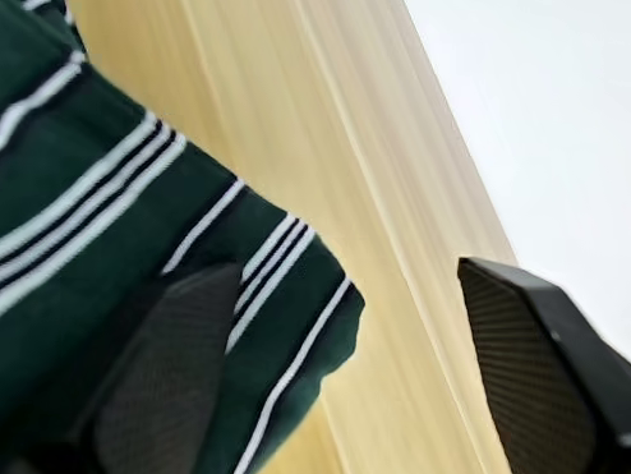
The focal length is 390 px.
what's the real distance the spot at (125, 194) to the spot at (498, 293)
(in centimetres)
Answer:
approx 9.1 cm
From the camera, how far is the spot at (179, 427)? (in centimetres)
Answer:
It's about 6.7 cm away.
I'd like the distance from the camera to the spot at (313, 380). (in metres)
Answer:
About 0.124 m.
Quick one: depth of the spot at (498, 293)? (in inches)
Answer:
Approximately 3.0 in.
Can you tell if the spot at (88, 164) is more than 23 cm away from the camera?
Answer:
No.
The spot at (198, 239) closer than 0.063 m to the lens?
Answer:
No.
